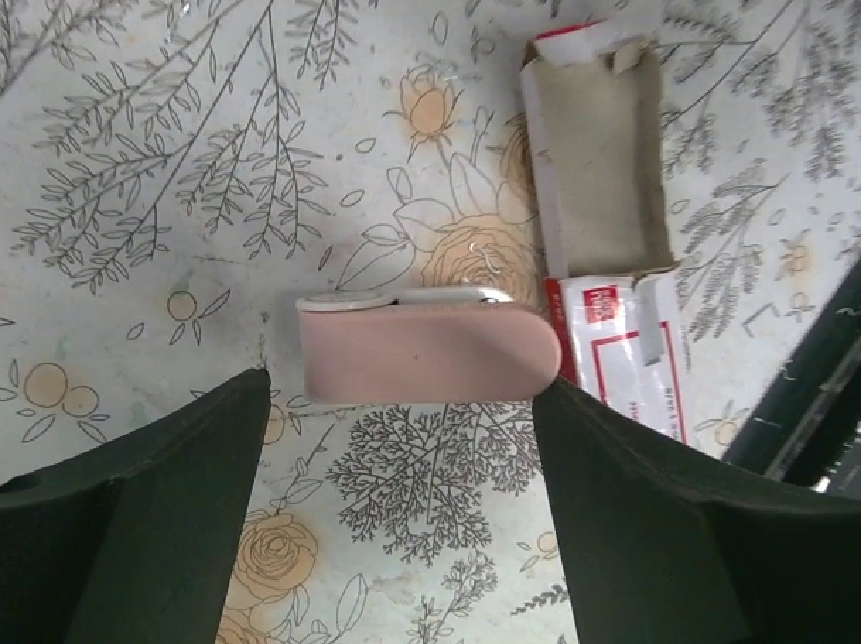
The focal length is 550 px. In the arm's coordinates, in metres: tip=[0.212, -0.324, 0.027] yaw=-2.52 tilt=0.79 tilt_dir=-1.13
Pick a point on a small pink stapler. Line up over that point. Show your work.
Small pink stapler: pixel (444, 343)
Going straight down, the gripper lands at: (398, 381)
Gap right in the image ≈ 0.007 m
Gap up in the image ≈ 0.013 m
Image right, in the arm's axes = (cos(yaw), sin(yaw)) = (cos(-2.52), sin(-2.52)) = (-0.813, -0.582)
Image up, in the arm's axes = (-sin(yaw), cos(yaw)) = (0.582, -0.813)
Move = gap right * image right + gap up * image up = 0.007 * (-0.813, -0.582) + 0.013 * (0.582, -0.813) = (0.002, -0.015) m
New position = tip + move = (0.212, -0.324) + (0.002, -0.015) = (0.214, -0.339) m
Distance to move = sqrt(0.002^2 + (-0.015)^2) = 0.015 m
Lined up already (within 0.02 m)? 0.015 < 0.02, so yes
